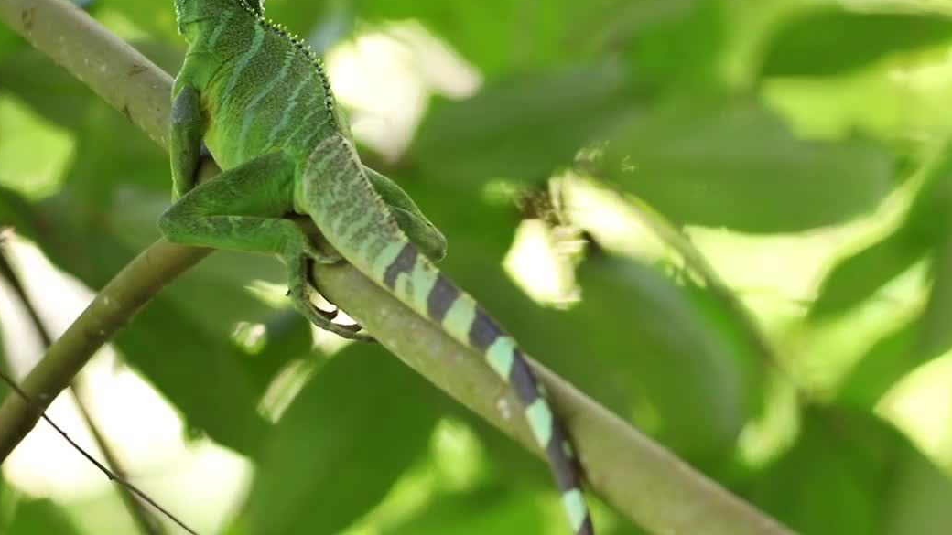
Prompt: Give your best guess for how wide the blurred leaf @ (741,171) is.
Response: 6.0 centimetres

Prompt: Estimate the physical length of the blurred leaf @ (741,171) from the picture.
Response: 14.0 centimetres

